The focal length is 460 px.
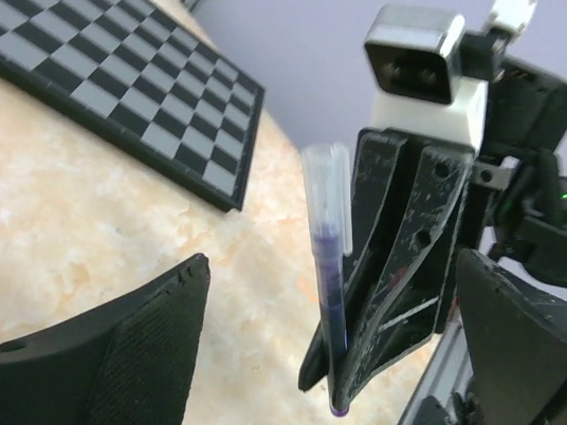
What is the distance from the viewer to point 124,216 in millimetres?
421

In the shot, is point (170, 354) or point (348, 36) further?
point (348, 36)

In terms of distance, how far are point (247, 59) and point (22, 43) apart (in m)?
0.425

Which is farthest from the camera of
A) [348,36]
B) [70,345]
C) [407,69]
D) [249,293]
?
[348,36]

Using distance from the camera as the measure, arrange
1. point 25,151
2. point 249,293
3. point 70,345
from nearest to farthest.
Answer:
1. point 70,345
2. point 25,151
3. point 249,293

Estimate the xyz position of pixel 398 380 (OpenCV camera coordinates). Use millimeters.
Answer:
(134, 195, 524)

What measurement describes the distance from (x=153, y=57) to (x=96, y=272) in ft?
1.045

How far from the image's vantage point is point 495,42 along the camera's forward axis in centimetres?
19.3

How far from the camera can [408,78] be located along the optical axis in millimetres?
208

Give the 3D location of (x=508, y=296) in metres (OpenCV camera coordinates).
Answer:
(0.050, 0.019, 0.097)

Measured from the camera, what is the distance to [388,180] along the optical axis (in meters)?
0.215

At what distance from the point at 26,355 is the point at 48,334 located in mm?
16

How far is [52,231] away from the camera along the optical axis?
1.202ft

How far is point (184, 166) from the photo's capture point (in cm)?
48.4

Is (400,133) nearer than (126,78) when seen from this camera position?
Yes

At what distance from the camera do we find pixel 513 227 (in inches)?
10.73

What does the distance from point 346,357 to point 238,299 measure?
10.42 inches

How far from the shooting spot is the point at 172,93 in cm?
55.5

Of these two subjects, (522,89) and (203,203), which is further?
(203,203)

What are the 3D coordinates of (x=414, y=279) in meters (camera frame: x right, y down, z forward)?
(0.066, 0.034, 0.227)

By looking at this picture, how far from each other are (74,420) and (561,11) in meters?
0.686

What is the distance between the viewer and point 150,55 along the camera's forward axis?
0.578 m

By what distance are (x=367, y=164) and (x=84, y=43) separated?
408 mm
